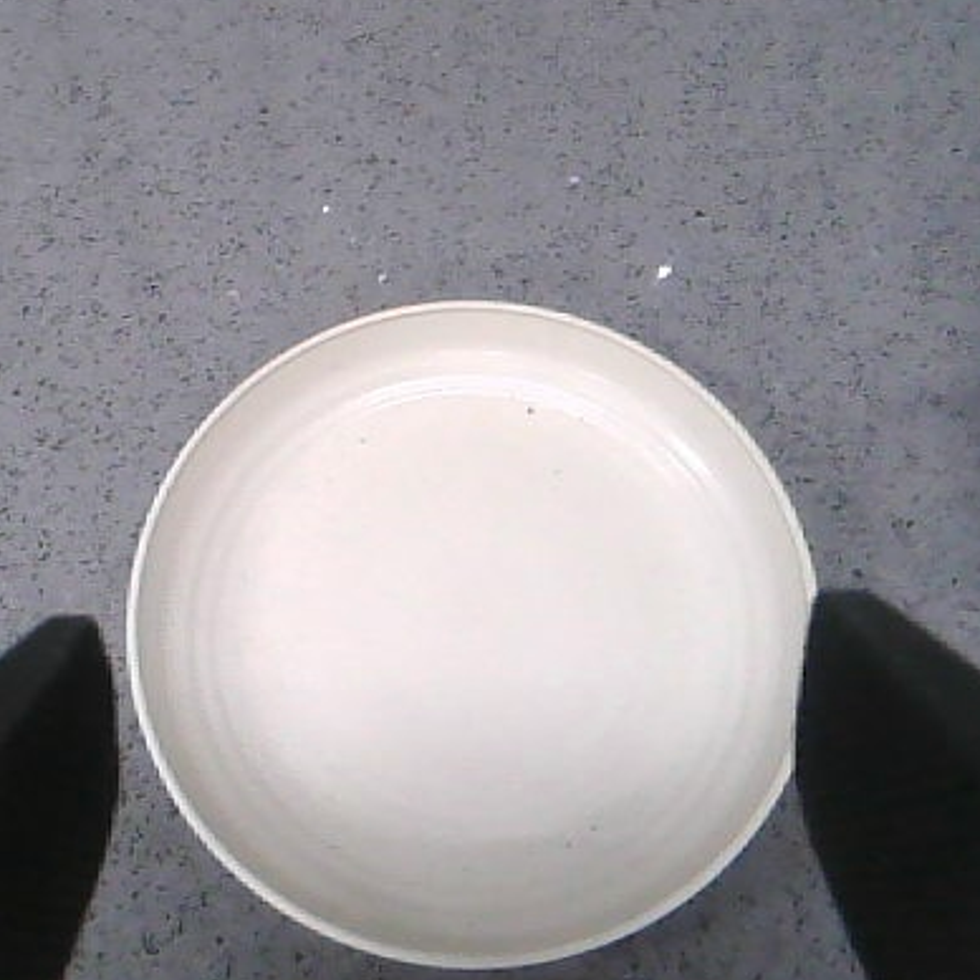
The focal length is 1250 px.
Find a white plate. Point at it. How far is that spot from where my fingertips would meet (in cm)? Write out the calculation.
Where the fingertips would meet: pixel (449, 685), depth ≈ 12.0 cm
White plate: pixel (473, 584), depth ≈ 37.6 cm
Forward = object depth - fingertip depth = 37.6 - 12.0 = 25.6 cm
Right of the fingertips ≈ 0.8 cm
Down from the fingertips ≈ 3.4 cm
Total distance = sqrt(forward^2 + right^2 + down^2) = sqrt(25.6^2 + 0.8^2 + 3.4^2) = 25.8 cm
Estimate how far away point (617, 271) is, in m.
0.447
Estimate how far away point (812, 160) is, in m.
0.475
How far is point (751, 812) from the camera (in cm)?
32.6
